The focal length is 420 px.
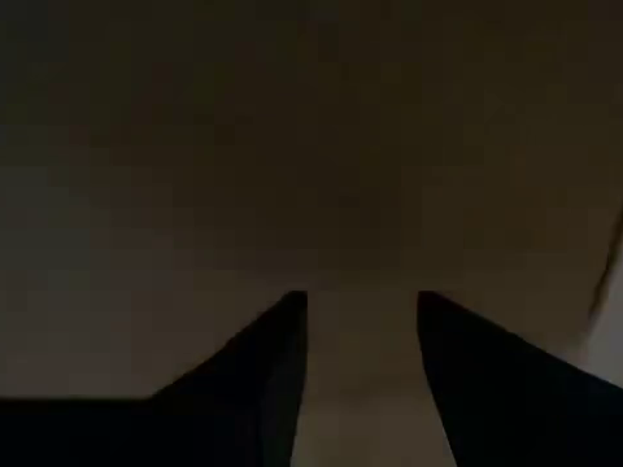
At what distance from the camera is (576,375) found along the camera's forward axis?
63 millimetres

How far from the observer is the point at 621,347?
6.21 inches

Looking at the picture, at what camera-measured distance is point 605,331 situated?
0.163m

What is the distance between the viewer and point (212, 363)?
0.067m

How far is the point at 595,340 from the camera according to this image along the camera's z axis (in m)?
0.162

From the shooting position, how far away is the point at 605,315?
0.166 metres
